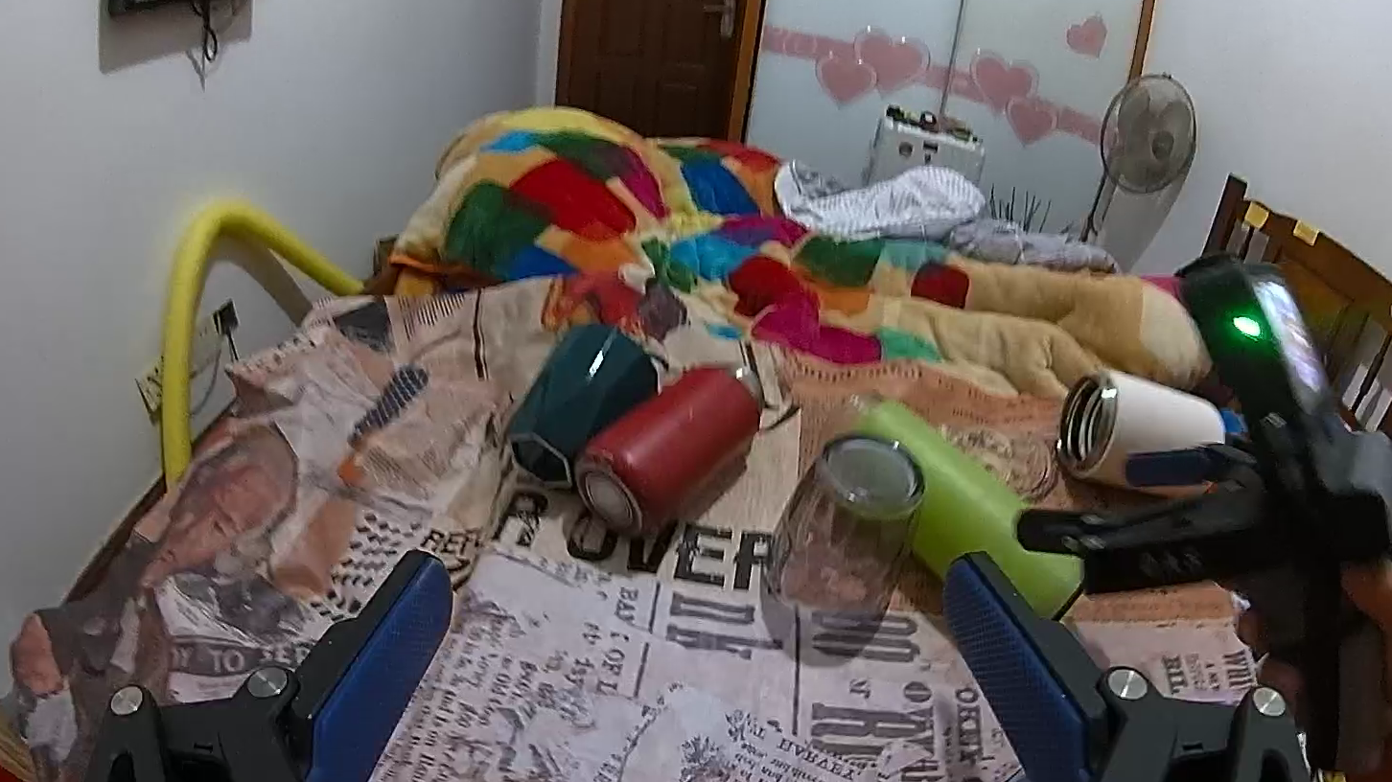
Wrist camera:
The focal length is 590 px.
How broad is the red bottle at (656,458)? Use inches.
2.2
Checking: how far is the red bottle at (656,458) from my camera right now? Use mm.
299
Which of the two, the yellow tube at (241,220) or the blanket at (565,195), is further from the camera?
yellow tube
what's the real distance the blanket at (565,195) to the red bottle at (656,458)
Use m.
0.538
